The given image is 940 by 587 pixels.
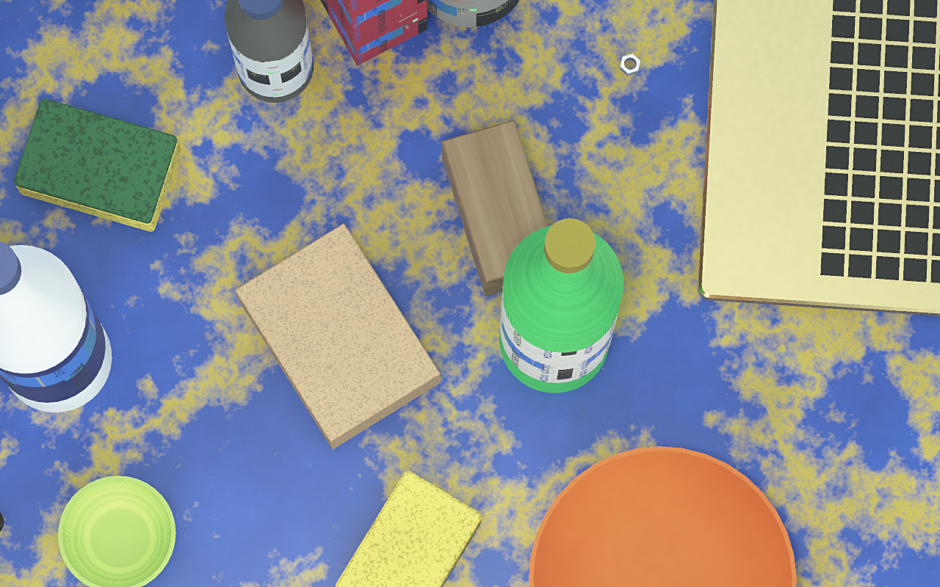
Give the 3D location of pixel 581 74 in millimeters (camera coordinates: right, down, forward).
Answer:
(79, -154, 2166)

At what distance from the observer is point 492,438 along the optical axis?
6.932 feet

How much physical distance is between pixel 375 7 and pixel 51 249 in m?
0.289

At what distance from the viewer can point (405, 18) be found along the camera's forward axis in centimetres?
211.9

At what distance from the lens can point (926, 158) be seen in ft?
7.025

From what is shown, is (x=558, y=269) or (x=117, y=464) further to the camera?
(x=117, y=464)

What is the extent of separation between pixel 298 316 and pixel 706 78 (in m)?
0.336

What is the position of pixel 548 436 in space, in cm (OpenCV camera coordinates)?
(5.4, 9.8, 211.3)

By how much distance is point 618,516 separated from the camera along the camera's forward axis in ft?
6.871

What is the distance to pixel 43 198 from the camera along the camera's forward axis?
2.135m

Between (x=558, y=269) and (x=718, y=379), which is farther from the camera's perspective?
(x=718, y=379)

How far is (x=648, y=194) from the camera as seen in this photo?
214.8cm

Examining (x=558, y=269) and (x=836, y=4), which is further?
(x=836, y=4)

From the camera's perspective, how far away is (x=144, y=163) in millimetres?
2119

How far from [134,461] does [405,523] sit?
194 millimetres

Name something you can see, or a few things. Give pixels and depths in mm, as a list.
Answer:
- bowl [117,533]: 2094 mm
- block [493,197]: 2096 mm

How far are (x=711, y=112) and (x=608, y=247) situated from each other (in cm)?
24.0

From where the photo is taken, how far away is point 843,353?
2.126 metres
